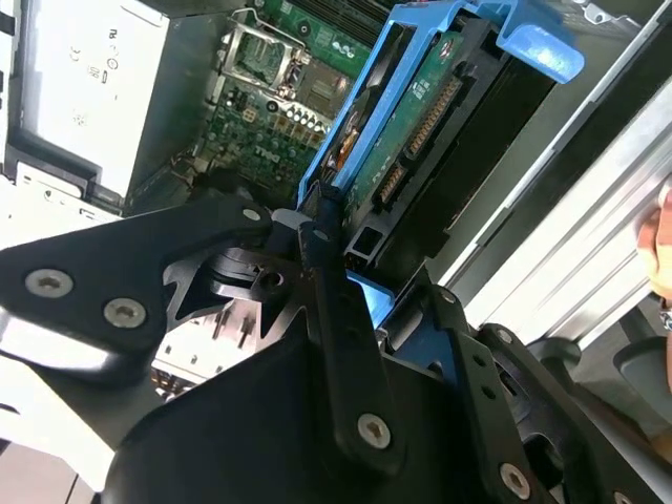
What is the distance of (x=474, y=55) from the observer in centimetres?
10.5

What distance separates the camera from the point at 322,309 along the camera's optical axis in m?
0.085

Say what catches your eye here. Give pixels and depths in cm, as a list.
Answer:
- disk (415, 117): 11.9 cm

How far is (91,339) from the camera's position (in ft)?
0.201

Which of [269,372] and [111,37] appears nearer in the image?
[269,372]

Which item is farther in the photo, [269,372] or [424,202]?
[424,202]

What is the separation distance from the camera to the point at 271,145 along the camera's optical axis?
416 mm

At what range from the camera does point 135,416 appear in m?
0.063

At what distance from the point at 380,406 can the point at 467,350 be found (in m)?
0.036

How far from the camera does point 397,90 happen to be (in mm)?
137

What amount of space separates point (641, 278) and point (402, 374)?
1.736 ft

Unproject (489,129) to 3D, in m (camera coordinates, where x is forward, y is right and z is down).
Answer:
(0.113, 0.043, -0.033)

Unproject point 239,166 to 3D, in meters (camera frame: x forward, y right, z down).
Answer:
(0.430, -0.097, -0.086)

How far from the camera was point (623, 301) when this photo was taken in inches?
19.96

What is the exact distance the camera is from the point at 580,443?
3.44 inches

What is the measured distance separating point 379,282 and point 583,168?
187 millimetres

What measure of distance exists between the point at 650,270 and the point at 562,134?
299 millimetres

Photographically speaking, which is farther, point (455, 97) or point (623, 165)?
point (623, 165)
